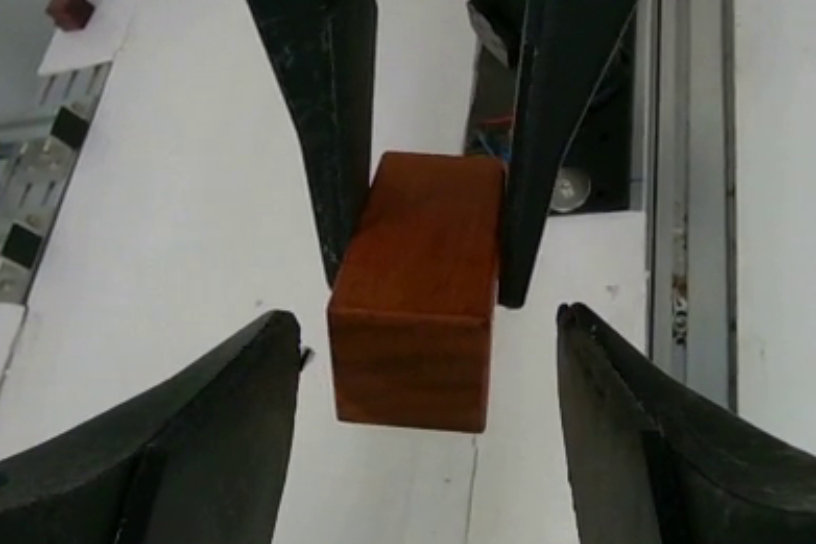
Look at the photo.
As the crow flies, the reddish-brown wooden block located at (414, 297) to the dark brown block located at (69, 7) is 73.4 centimetres.
In camera coordinates, the reddish-brown wooden block located at (414, 297) has a depth of 15.7 centimetres.
The width across the reddish-brown wooden block located at (414, 297) works out to 3.0 centimetres.
